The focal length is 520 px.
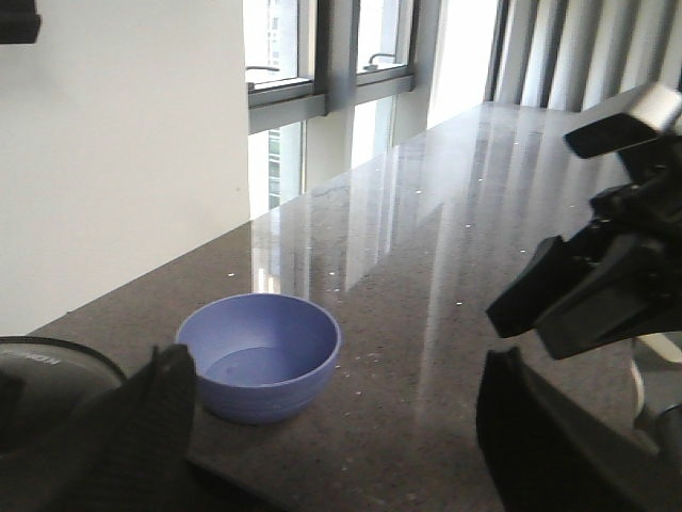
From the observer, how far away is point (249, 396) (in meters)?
0.417

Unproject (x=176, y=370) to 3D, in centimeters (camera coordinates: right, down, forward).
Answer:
(-3.1, 2.6, 9.9)

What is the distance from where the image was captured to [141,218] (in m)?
0.655

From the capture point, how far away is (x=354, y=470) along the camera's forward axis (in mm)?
425

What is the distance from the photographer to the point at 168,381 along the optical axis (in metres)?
0.096

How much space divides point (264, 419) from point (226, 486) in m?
0.057

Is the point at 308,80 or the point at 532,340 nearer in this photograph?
the point at 532,340

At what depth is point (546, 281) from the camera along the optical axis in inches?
13.75

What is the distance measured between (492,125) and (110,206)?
1365 mm

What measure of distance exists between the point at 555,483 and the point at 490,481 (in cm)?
38.9

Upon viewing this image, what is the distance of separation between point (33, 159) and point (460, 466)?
1.588 ft

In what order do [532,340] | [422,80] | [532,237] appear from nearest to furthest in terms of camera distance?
[532,340] < [532,237] < [422,80]

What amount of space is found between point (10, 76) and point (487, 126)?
4.711 feet

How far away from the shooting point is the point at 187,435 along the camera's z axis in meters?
0.104

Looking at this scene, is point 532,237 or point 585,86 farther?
point 585,86

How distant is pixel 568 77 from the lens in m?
2.082

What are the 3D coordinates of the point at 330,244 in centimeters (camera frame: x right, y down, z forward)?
(-1.7, 1.5, 80.4)

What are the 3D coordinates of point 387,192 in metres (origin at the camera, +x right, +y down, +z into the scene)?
(0.091, -0.084, 1.042)

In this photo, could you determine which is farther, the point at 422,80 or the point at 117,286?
the point at 422,80

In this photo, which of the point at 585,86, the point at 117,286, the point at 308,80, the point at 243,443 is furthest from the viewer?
the point at 585,86

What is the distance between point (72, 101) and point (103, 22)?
9.0cm

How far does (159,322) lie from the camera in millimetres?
592

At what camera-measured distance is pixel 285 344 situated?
1.766 ft
